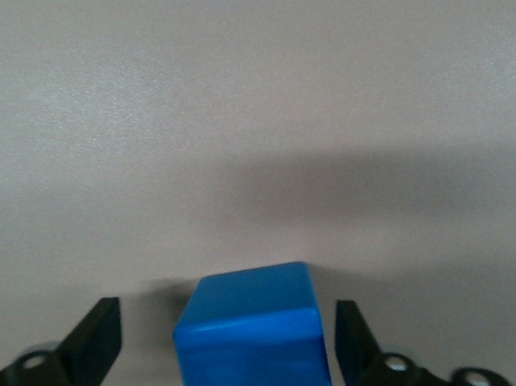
Can you tell me the distance from the gripper's fingers to the blue cube at 247,334?

40 mm.

